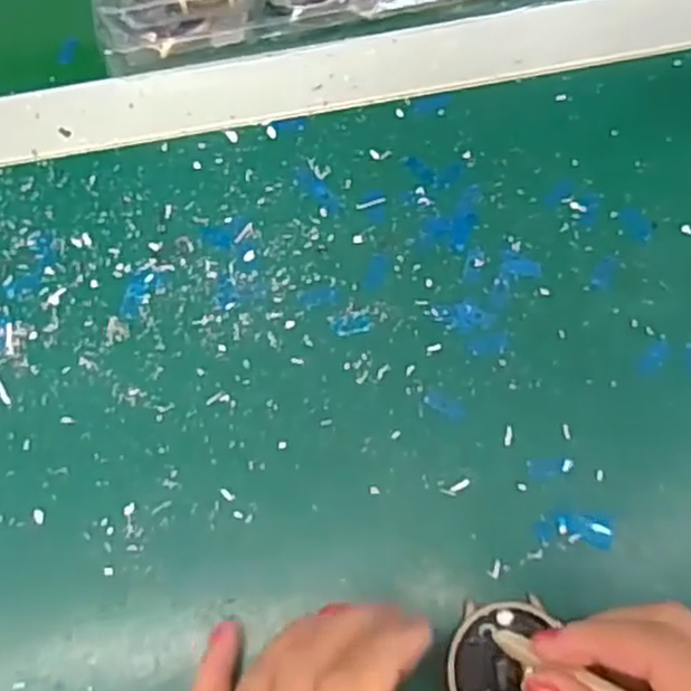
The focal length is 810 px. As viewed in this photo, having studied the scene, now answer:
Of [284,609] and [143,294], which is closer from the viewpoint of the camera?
[284,609]

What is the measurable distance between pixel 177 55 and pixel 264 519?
0.224m

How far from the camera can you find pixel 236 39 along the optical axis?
1.276ft

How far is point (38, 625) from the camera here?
313 mm

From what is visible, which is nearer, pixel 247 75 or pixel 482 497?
pixel 482 497

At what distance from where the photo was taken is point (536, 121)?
1.208 ft

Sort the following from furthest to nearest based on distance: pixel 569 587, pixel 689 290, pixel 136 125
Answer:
pixel 136 125 > pixel 689 290 > pixel 569 587

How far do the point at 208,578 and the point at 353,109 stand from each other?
213 millimetres

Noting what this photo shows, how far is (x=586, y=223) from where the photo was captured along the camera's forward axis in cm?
35.1

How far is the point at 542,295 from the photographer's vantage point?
1.121ft

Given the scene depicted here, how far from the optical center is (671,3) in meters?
0.374

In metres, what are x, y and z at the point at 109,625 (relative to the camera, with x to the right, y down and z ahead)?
(-0.085, 0.098, 0.311)

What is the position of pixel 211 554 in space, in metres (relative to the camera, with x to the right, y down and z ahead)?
(-0.050, 0.075, 0.318)

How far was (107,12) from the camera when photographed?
0.352 m

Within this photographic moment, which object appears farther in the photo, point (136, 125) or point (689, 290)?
point (136, 125)

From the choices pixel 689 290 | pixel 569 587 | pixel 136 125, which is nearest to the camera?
pixel 569 587

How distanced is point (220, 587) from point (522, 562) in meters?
0.111

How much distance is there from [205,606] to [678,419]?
192 millimetres

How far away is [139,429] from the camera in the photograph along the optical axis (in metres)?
0.333

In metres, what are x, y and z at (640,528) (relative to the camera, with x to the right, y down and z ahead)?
(0.109, 0.066, 0.312)

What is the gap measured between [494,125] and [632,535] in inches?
7.26

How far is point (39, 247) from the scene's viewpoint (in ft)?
1.188

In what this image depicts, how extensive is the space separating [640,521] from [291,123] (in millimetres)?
226
